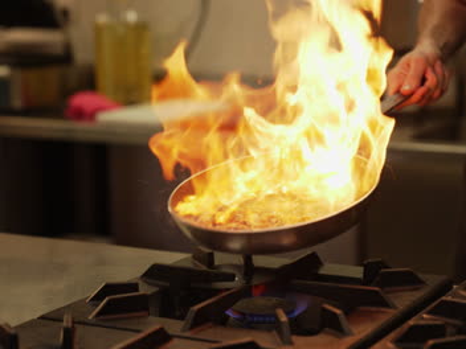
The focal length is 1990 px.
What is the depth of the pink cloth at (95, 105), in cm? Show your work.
Edge pixels: (66, 105), (121, 105)
True span ≈ 12.5 cm
Span in pixels = 121 - 66 = 55 px
Depth = focal length * true span / span in pixels = 1990 * 12.5 / 55 = 452.3 cm
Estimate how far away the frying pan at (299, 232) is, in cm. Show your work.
Edge pixels: (169, 195), (401, 102)
True span ≈ 31.5 cm
Span in pixels = sqrt((401 - 169)^2 + (195 - 102)^2) = 250 px
Depth = focal length * true span / span in pixels = 1990 * 31.5 / 250 = 250.7 cm
